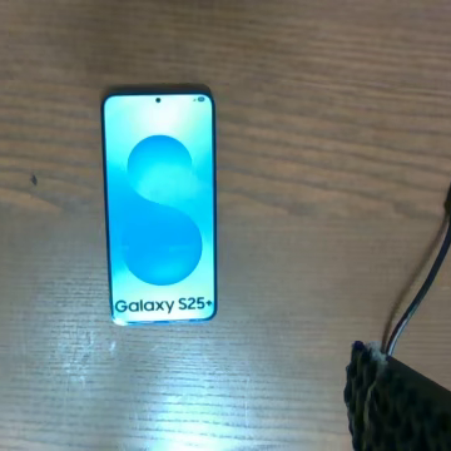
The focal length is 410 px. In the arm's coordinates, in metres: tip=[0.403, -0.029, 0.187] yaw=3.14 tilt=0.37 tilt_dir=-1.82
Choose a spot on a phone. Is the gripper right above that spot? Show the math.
Phone: pixel (159, 129)
Going straight down, the gripper lands at: (146, 249)
Offset right in the image ≈ 0.009 m
Offset up in the image ≈ 0.080 m
Image right, in the arm's axes = (cos(yaw), sin(yaw)) = (cos(3.14), sin(3.14)) = (-1.000, 0.002)
Image up, in the arm's axes = (-sin(yaw), cos(yaw)) = (-0.002, -1.000)
Move = offset right × image right + offset up × image up = 0.009 × (-1.000, 0.002) + 0.080 × (-0.002, -1.000) = (-0.009, -0.080) m
New position = tip + move = (0.403, -0.029) + (-0.009, -0.080) = (0.394, -0.109) m
Distance to move = √((-0.009)² + (-0.080)²) = 0.081 m
Lined up (within 0.02 m)? 0.081 ≥ 0.02, so no
